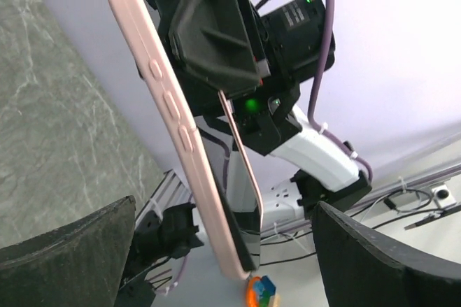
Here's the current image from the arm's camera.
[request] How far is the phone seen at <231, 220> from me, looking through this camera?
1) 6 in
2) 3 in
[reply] 1
